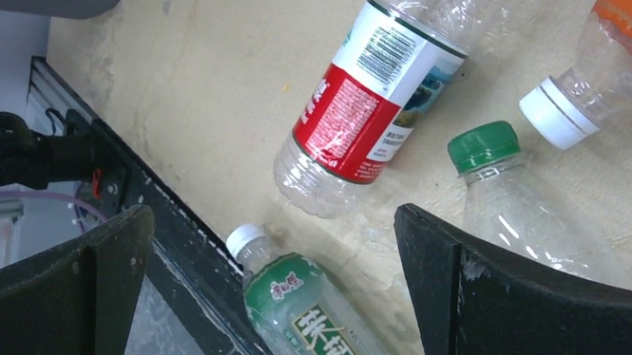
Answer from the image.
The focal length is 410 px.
For alignment with the green label seen at column 294, row 271, would you move the gripper left or right? Answer in a sentence.
Answer:
It's right for the green label seen at column 294, row 271.
Forward distance along the tool axis, fingertips to the green label seen at column 294, row 271? I need it in m. Tell me briefly.
Answer:
Looks like 0.040 meters.
